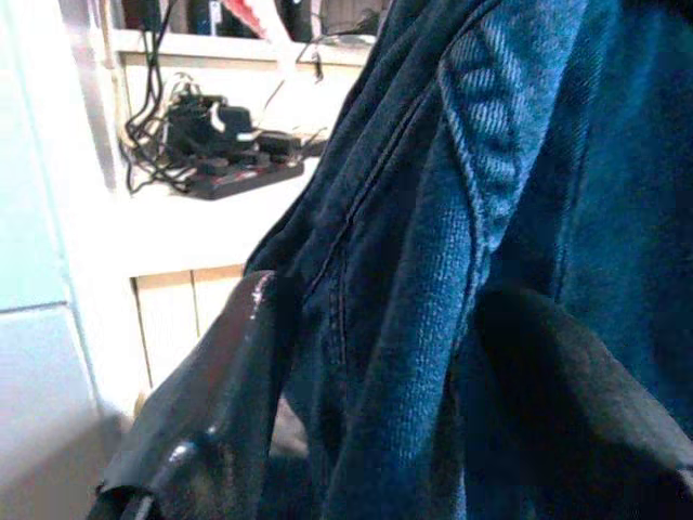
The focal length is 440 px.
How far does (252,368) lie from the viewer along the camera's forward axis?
69 millimetres

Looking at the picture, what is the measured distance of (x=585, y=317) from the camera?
0.361ft

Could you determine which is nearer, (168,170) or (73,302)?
(73,302)

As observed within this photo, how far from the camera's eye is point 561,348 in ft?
0.238

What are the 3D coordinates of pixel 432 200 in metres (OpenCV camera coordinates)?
(0.015, -0.010, 0.079)

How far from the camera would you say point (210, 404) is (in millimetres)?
61

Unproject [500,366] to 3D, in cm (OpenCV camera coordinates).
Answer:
(3.0, 2.1, 8.6)

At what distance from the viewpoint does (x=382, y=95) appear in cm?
11.3

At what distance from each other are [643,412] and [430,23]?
0.086m

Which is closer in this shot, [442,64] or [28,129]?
[442,64]

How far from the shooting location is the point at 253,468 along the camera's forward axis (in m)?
0.066

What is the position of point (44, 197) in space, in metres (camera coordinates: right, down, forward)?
(-0.142, -0.029, 0.204)

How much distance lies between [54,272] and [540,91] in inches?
9.22

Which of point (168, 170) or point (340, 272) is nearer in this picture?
point (340, 272)

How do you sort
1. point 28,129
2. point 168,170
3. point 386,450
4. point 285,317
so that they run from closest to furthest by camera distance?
point 386,450
point 285,317
point 28,129
point 168,170

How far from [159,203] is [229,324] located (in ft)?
2.041

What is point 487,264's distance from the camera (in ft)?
0.255

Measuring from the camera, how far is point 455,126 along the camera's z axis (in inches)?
3.18

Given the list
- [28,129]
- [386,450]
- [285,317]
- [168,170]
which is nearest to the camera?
[386,450]

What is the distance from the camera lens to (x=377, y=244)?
0.306 ft

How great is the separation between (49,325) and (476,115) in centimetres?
24.4

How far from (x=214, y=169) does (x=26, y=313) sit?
1.625ft

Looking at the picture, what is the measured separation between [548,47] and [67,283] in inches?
9.39
